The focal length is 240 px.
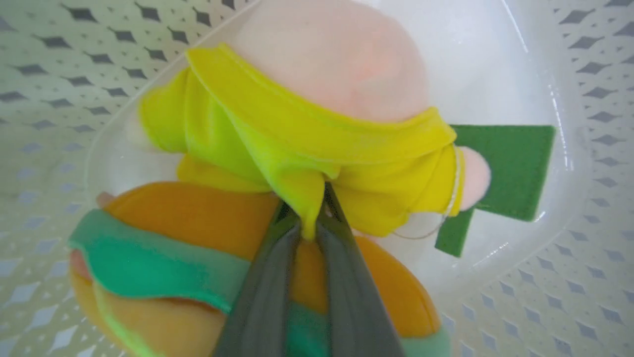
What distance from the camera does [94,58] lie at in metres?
0.104

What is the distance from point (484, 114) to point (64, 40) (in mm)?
205

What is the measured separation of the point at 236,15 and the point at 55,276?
0.491 ft

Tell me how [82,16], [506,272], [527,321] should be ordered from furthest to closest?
[506,272] → [527,321] → [82,16]

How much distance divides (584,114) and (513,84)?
36 millimetres

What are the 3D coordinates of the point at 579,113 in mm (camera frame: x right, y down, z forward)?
(131, -30, 113)

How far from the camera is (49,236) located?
4.19 inches

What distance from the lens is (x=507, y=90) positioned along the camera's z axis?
0.133 metres

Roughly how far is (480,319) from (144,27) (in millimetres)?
218

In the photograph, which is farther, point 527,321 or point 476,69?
point 476,69

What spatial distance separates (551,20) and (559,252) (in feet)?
0.374

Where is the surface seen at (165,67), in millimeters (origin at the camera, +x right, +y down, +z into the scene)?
(-81, -57, 129)

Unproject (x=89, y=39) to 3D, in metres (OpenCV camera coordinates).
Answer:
(-0.094, -0.056, 0.096)

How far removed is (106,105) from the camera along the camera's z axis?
0.126 metres

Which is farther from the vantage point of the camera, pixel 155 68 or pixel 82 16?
pixel 155 68

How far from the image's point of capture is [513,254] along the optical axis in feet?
0.447

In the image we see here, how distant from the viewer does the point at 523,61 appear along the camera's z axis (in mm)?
122

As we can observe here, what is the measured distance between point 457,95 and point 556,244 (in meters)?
0.096

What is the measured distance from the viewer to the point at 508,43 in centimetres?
12.3

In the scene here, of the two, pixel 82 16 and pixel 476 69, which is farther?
pixel 476 69

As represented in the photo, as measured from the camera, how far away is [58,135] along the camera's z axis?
0.114 m

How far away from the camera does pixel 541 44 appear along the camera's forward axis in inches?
4.42

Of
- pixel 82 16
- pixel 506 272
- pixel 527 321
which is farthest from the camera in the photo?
pixel 506 272
